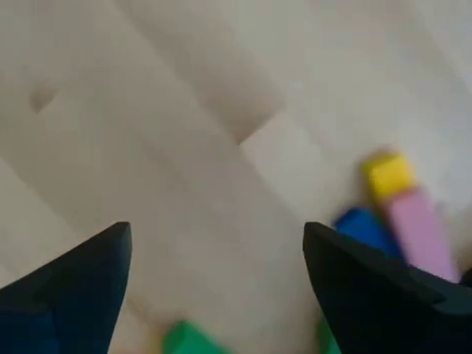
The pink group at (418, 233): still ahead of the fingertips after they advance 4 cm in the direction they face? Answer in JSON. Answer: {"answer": true}
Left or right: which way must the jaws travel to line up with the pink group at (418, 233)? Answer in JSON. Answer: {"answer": "right"}
